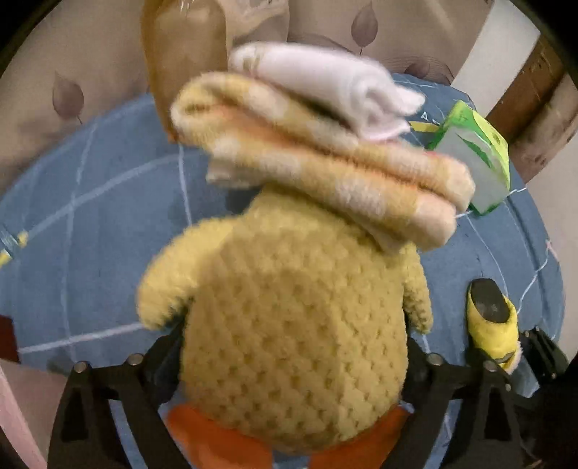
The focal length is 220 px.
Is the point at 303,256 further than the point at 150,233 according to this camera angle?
No

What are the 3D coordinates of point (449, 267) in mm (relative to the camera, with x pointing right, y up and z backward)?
(133, -15, -143)

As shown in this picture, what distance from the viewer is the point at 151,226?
5.28 inches

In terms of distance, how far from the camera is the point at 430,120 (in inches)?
8.80

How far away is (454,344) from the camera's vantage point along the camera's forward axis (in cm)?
12.1

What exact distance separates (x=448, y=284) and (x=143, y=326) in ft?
0.713

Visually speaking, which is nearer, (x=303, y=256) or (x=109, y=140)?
(x=303, y=256)

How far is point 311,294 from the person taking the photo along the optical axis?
0.058 m

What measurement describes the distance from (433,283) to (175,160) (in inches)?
8.83

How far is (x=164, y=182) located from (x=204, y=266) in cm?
11.2

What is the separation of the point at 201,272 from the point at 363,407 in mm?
69

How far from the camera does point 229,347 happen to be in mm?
57

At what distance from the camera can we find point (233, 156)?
7.0 cm

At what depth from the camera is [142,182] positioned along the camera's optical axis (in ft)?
0.480

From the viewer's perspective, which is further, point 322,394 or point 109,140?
point 109,140

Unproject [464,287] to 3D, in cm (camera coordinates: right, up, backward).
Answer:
(14.9, -3.2, -13.8)

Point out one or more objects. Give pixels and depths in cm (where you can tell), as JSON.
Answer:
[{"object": "rolled white cloth", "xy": [325, 79]}, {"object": "folded beige towel", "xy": [325, 159]}, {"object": "yellow plush duck", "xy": [293, 325], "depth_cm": 5.5}]

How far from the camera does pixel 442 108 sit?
25.2cm
